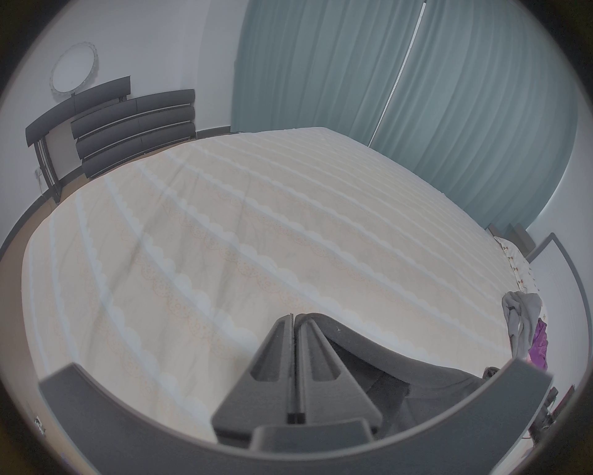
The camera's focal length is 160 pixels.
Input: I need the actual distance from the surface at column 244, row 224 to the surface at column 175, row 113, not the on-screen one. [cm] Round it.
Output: 186 cm
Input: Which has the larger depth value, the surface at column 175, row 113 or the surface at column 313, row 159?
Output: The surface at column 175, row 113
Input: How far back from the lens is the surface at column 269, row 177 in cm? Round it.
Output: 31 cm
